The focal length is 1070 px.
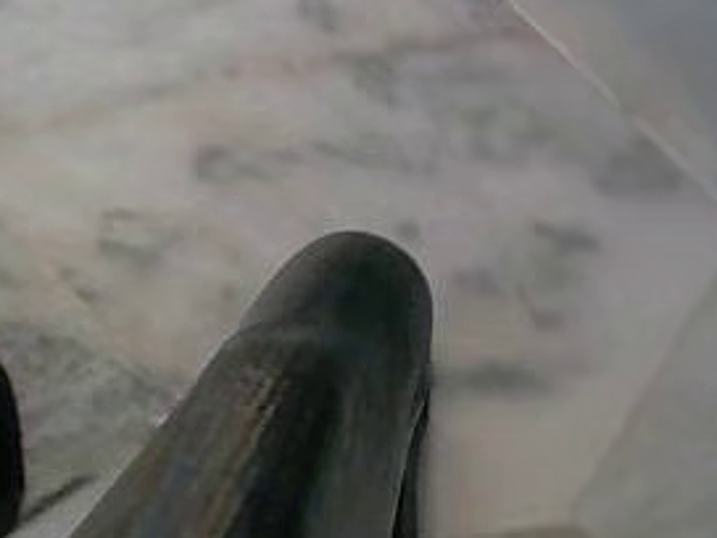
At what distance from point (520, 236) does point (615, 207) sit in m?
0.060

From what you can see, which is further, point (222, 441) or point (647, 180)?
point (647, 180)

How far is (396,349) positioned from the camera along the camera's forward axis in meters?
0.089

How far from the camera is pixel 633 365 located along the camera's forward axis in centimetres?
63.2

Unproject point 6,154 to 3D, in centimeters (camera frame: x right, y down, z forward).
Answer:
(-21.1, -7.1, 69.2)

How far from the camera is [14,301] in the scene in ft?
2.276

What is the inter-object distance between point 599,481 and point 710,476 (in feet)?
0.220

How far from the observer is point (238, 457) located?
65 mm

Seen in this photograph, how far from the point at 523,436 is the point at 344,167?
0.641 feet

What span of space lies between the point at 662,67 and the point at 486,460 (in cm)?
26.0

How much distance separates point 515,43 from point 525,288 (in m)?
0.148

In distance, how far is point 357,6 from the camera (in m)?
0.652

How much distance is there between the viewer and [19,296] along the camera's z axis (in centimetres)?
69.3

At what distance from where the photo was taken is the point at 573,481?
64.1cm

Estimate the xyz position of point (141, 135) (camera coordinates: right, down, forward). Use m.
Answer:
(-0.129, -0.081, 0.677)

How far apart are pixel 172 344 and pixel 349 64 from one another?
201mm

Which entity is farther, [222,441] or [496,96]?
[496,96]

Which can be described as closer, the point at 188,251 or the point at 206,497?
the point at 206,497

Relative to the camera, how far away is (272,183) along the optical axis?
0.665 metres

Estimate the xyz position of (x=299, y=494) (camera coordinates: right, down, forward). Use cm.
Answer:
(-0.3, 1.3, 6.4)

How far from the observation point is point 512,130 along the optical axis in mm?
639
